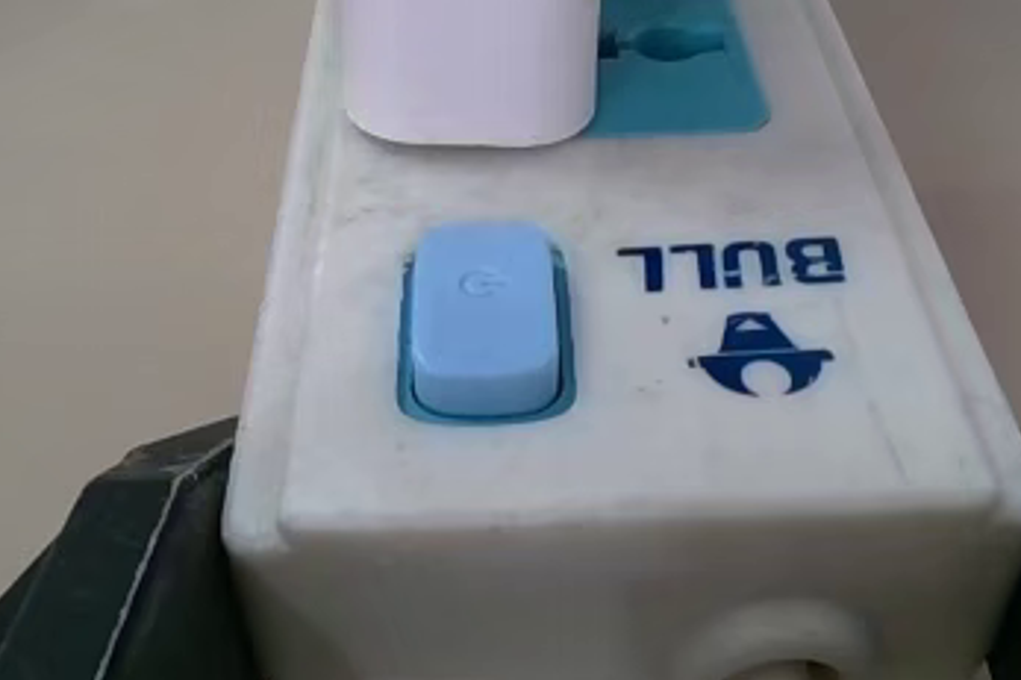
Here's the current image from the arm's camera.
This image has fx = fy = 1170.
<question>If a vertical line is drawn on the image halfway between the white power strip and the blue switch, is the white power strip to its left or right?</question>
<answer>right</answer>
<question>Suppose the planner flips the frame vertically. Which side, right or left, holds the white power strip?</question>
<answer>right</answer>
